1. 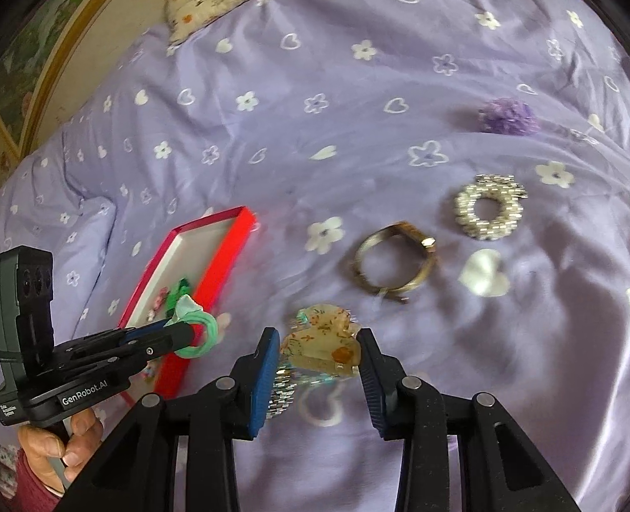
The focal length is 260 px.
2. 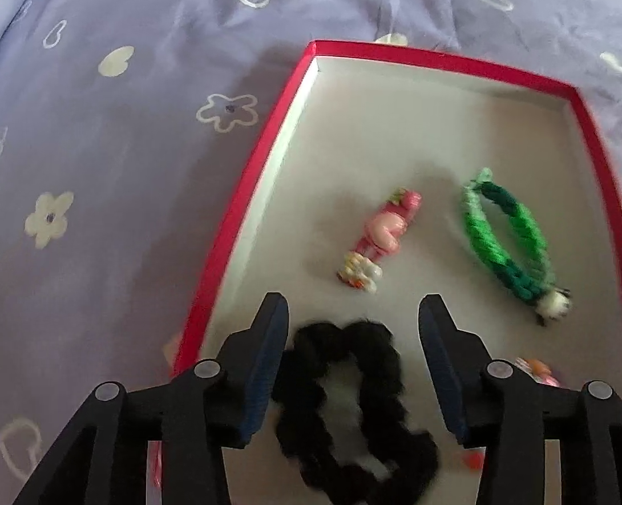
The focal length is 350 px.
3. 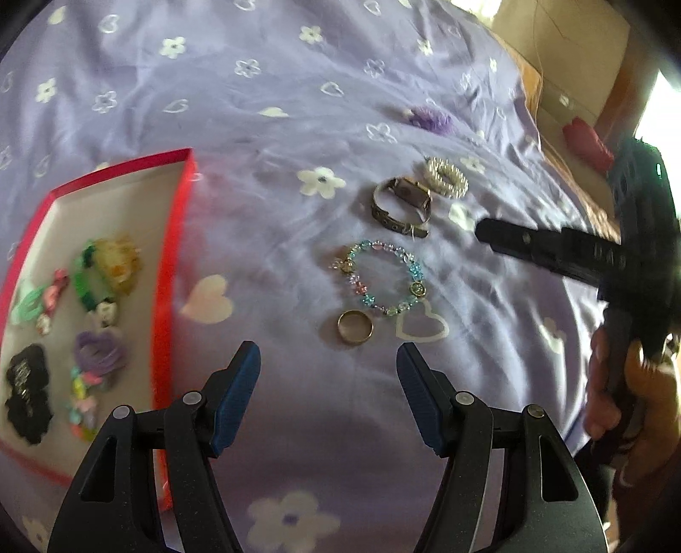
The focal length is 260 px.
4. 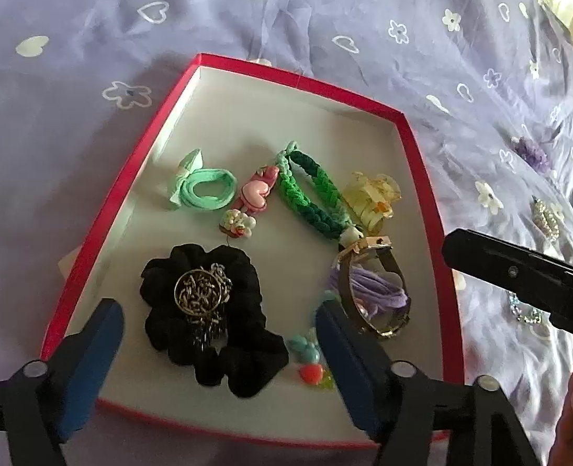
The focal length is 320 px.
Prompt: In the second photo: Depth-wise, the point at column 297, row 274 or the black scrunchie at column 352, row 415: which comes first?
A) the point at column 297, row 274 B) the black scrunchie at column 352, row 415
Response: B

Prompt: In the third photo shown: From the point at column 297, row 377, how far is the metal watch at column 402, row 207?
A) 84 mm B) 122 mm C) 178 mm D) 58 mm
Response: C

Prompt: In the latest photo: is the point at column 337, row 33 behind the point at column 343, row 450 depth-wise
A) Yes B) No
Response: A

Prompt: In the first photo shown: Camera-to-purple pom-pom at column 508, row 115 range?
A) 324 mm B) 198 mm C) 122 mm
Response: B

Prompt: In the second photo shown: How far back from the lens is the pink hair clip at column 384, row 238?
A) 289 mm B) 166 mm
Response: B

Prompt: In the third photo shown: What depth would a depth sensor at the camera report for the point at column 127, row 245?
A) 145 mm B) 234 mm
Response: A

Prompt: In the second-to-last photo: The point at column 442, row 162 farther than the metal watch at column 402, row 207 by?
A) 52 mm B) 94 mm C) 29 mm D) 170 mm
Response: A

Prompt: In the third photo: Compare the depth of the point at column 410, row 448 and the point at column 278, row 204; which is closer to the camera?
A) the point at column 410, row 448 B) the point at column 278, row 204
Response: A

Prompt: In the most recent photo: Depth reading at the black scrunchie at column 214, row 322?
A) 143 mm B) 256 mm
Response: A

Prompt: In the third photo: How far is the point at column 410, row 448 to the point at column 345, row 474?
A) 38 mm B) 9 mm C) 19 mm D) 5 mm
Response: A

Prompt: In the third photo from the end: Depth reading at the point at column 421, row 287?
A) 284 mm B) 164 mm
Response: B

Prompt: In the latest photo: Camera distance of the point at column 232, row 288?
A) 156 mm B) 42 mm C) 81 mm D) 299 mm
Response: A

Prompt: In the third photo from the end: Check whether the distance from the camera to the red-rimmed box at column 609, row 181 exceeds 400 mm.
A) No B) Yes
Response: A

